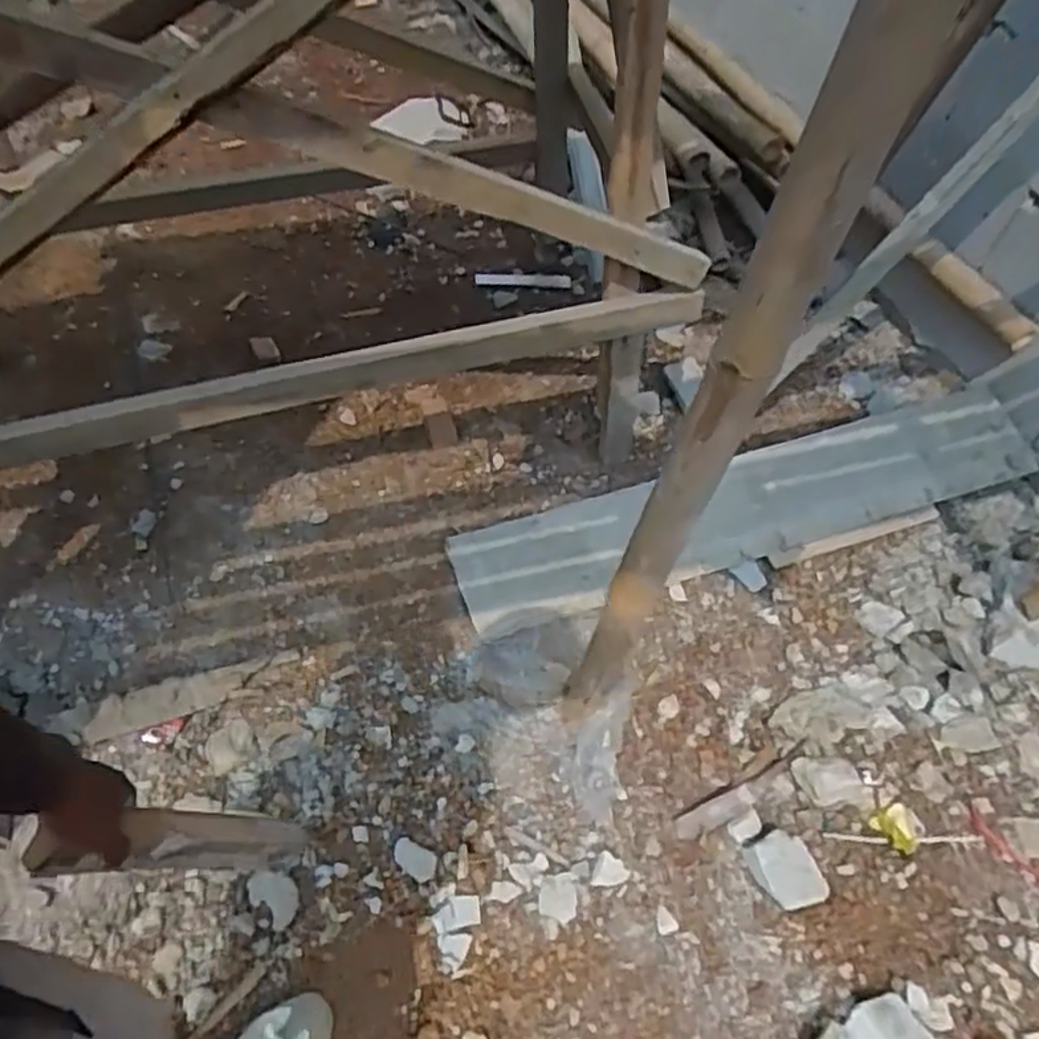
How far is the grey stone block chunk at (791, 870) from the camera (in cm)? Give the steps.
Opposite edges: (770, 831), (816, 905)
Physical size ≈ 14.0 cm
Apparent size = sqrt((816 - 770)^2 + (905 - 831)^2) = 87 px
Focal length ≈ 790 px
Distance from the camera = focal length * physical size / apparent size = 790 * 14.0 / 87 = 127.1 cm
